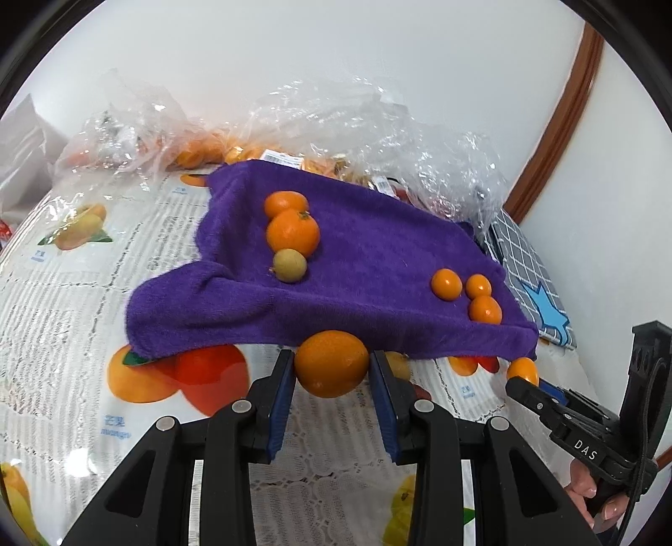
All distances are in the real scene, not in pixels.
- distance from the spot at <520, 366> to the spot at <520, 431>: 6.9 cm
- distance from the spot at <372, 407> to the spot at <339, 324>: 5.7 cm
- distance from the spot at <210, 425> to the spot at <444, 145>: 44.5 cm
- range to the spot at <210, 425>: 6.4 cm
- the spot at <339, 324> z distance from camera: 15.3 cm
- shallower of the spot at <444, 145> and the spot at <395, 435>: The spot at <395, 435>
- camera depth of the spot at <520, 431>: 16.6 cm
